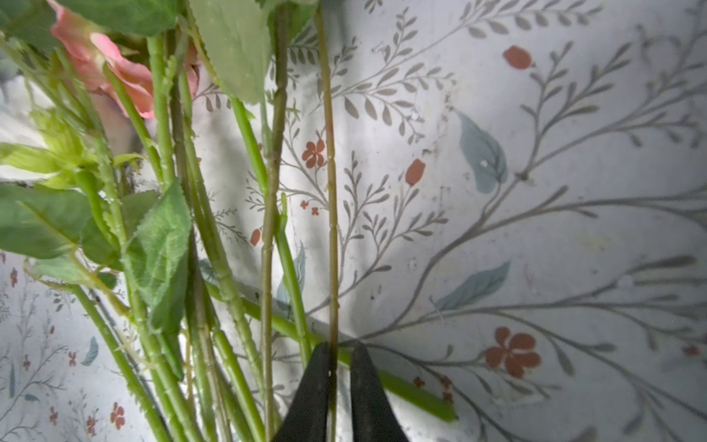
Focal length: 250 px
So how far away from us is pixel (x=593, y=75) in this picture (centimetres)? About 7.9cm
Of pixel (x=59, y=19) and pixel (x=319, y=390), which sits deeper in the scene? Pixel (x=59, y=19)
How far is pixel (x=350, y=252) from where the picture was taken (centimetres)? About 10.9cm
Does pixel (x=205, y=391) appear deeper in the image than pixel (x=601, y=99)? Yes
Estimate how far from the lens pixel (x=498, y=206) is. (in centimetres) About 8.8cm
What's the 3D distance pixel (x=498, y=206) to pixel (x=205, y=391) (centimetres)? About 13.7cm
